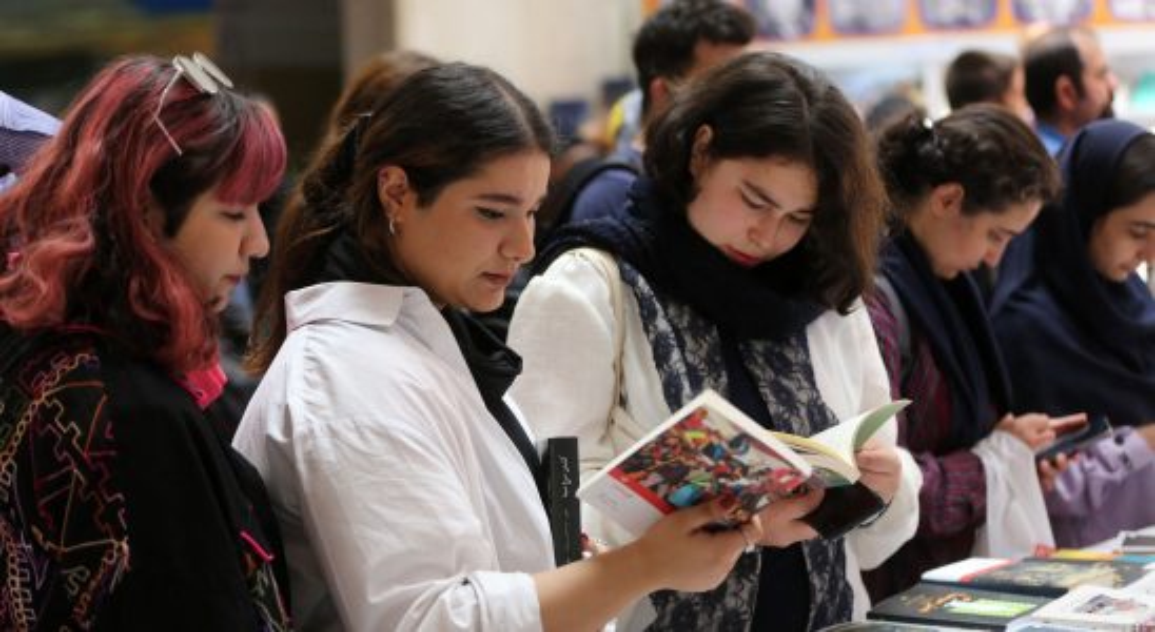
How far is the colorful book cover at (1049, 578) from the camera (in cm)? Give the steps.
Edge pixels: (921, 578), (1142, 576)
Real size ≈ 37.0 cm
Size in pixels = √((1142 - 921)² + (578 - 576)²) = 221 px
Focal length ≈ 1600 px
Depth = focal length × real size / size in pixels = 1600 × 37.0 / 221 = 267.9 cm
